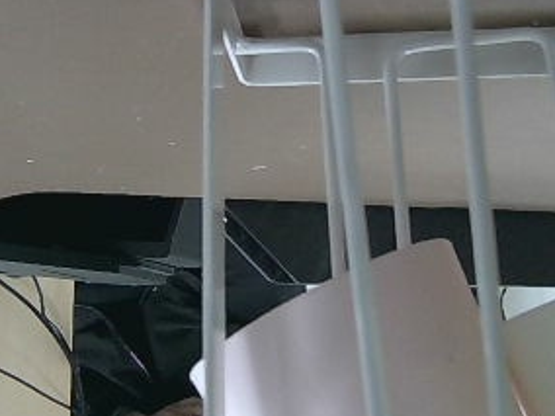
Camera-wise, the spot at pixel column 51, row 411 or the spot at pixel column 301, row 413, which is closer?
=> the spot at pixel column 301, row 413
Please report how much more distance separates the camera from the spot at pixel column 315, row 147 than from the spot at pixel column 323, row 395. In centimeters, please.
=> about 19.8 cm
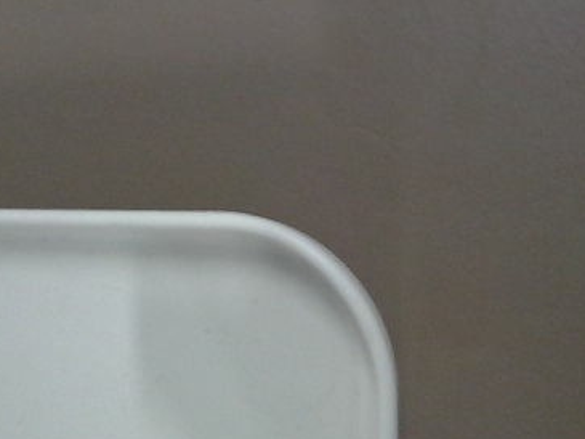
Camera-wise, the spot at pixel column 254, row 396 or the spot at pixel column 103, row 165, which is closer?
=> the spot at pixel column 254, row 396
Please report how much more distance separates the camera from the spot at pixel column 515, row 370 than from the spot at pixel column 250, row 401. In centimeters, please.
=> about 3.4 cm
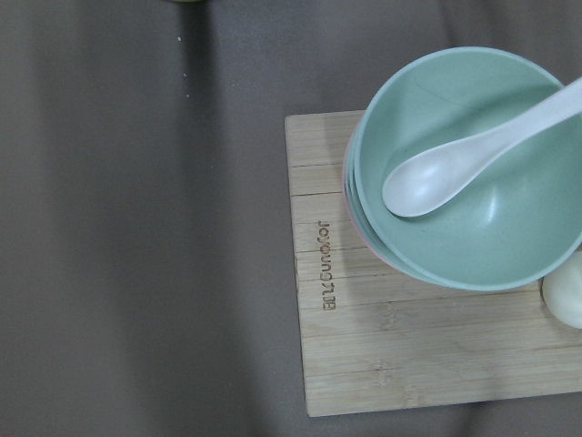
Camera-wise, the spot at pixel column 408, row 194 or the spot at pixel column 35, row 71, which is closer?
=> the spot at pixel column 408, row 194
